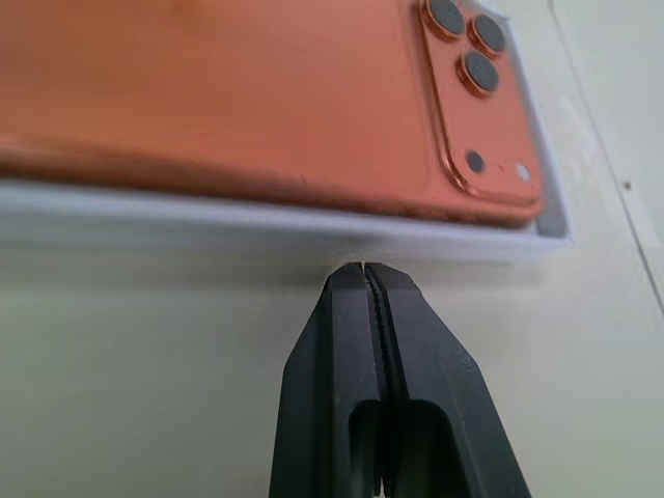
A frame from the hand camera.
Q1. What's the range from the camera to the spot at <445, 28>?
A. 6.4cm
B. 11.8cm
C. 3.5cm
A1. B. 11.8cm

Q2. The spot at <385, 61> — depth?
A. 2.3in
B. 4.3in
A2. B. 4.3in

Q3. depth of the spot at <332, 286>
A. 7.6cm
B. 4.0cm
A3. A. 7.6cm

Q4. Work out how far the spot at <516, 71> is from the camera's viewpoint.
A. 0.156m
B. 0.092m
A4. A. 0.156m

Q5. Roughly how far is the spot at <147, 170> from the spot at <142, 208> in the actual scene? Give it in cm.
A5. 0.7cm

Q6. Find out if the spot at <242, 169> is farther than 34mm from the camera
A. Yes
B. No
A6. A. Yes

